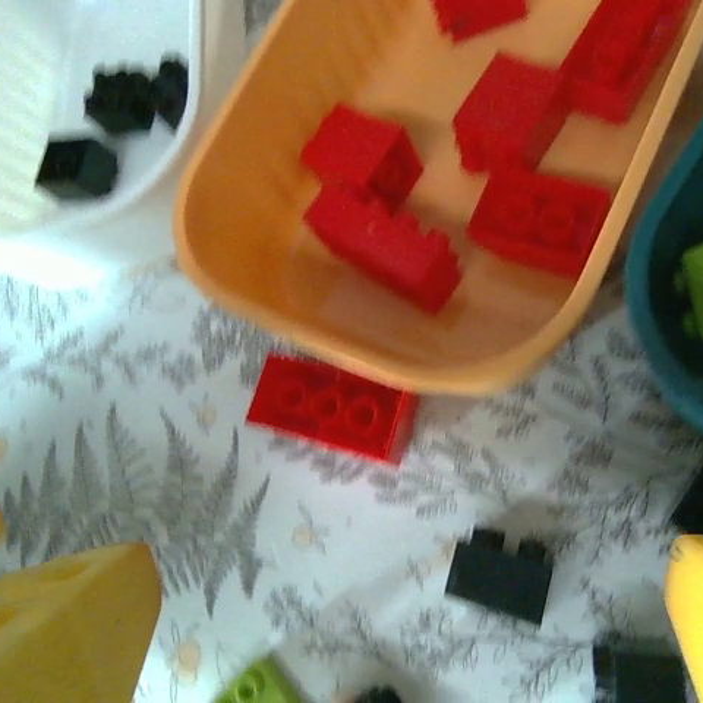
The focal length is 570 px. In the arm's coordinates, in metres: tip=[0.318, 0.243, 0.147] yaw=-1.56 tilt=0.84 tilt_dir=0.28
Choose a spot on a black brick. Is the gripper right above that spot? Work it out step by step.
Black brick: at (501, 574)
Going straight down, the gripper lands at: (498, 566)
Error right in the image ≈ 0.000 m
Error up in the image ≈ -0.003 m
Image right, in the arm's axes = (cos(yaw), sin(yaw)) = (cos(-1.56), sin(-1.56)) = (0.011, -1.000)
Image up, in the arm's axes = (-sin(yaw), cos(yaw)) = (1.000, 0.011)
Move = error right × image right + error up × image up = 0.000 × (0.011, -1.000) + (-0.003) × (1.000, 0.011) = (-0.003, 0.000) m
Target = tip + move = (0.318, 0.243) + (-0.003, 0.000) = (0.315, 0.243) m
Distance to move = √((-0.003)² + 0.000²) = 0.003 m
Lined up (within 0.02 m)? 0.003 < 0.02, so yes
